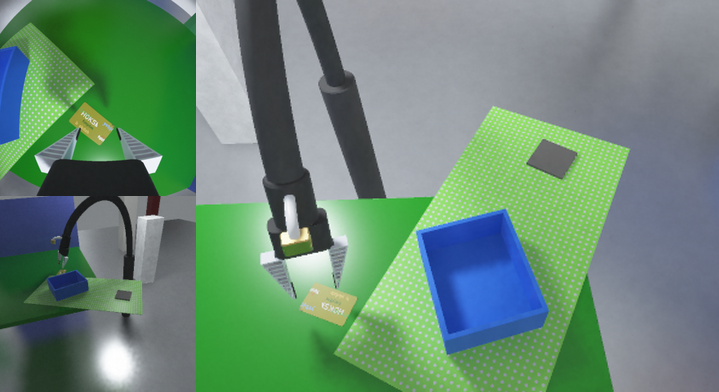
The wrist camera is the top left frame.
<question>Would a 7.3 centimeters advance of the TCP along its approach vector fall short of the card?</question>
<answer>nope</answer>
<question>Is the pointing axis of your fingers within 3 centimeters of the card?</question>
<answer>yep</answer>
